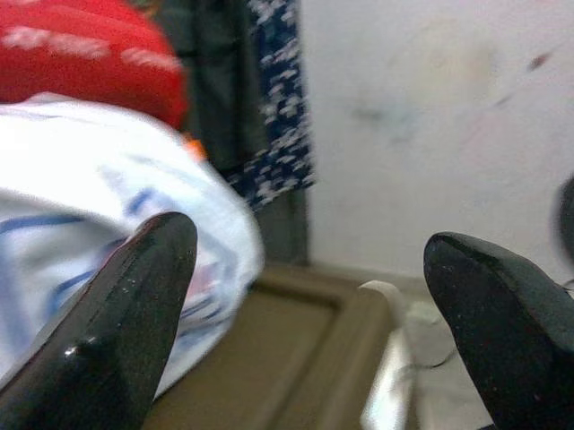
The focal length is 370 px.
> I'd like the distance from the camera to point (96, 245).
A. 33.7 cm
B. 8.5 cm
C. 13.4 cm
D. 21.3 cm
D
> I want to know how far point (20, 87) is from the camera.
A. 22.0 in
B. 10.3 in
B
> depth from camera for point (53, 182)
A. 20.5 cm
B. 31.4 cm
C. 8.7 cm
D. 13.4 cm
A
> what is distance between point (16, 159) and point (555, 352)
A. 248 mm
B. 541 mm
A
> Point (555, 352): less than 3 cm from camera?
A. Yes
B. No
B
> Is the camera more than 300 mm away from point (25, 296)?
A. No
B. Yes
A
